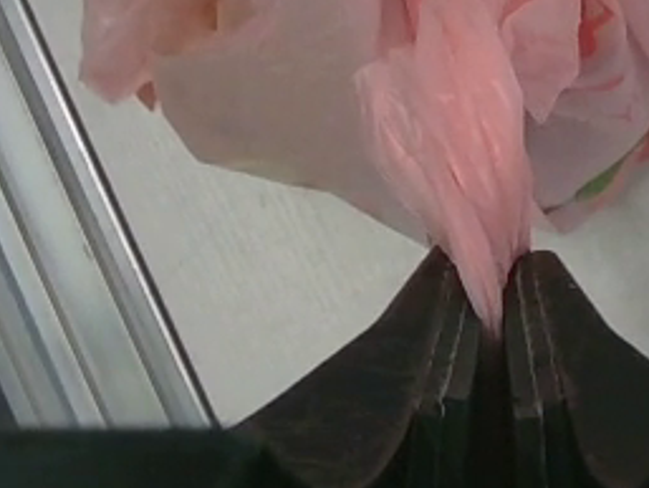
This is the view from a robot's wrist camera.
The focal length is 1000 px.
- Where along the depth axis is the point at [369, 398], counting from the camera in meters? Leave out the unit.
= 0.088
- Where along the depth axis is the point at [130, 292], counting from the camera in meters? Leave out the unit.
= 0.429
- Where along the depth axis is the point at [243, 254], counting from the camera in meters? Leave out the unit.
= 0.402
